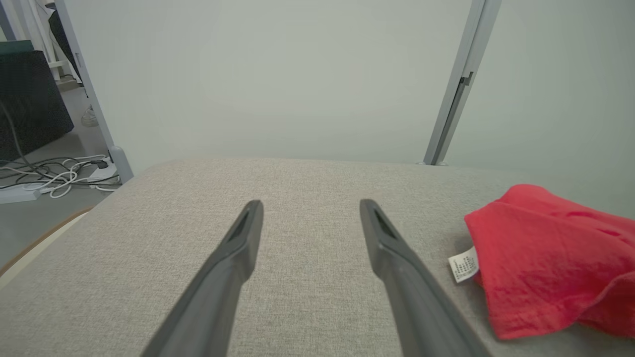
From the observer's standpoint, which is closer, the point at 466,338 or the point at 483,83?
the point at 466,338

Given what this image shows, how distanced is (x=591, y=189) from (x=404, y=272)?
0.567m

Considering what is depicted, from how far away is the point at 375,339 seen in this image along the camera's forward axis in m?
0.182

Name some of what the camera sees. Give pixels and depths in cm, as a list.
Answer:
- white label (464, 265): 23.4 cm

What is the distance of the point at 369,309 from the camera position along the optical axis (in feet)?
0.658

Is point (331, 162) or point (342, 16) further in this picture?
point (342, 16)

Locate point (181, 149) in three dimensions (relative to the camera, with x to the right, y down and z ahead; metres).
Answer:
(-0.420, -0.121, 0.747)

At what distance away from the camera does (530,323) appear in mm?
170

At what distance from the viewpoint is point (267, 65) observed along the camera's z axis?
0.616 meters

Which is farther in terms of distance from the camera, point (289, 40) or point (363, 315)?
point (289, 40)

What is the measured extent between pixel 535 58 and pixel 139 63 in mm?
1016

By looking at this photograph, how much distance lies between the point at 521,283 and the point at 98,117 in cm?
98.6

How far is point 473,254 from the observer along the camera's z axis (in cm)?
23.7

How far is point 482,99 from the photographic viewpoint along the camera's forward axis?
656 millimetres

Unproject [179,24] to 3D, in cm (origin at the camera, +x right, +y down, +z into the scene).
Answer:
(-32.9, -39.5, 56.6)

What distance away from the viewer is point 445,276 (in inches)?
9.04

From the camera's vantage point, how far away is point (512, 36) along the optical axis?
57.1 centimetres

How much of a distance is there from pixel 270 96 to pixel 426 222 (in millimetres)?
533
